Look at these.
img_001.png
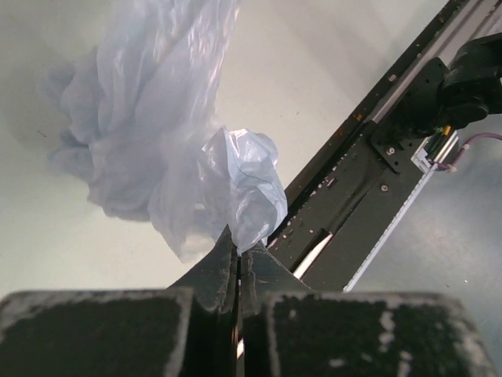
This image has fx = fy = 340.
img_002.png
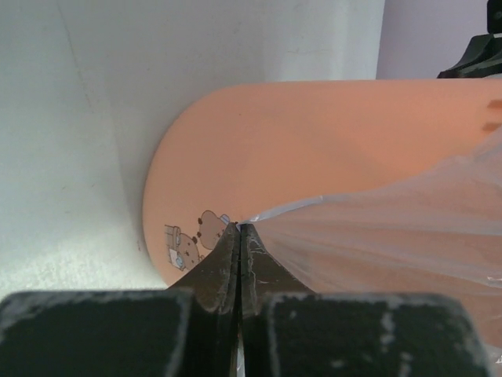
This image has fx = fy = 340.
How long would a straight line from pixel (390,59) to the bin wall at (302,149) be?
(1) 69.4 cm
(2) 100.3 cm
1
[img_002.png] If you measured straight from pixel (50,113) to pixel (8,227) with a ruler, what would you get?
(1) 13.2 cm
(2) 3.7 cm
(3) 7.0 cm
3
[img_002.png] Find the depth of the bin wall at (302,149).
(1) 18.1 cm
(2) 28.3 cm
1
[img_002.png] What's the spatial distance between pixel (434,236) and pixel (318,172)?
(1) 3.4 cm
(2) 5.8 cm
2
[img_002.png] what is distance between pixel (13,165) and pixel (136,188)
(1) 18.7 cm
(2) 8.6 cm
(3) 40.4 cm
2
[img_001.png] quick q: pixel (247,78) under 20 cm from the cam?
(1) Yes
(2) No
2
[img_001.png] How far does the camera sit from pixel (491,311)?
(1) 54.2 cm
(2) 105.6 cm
1
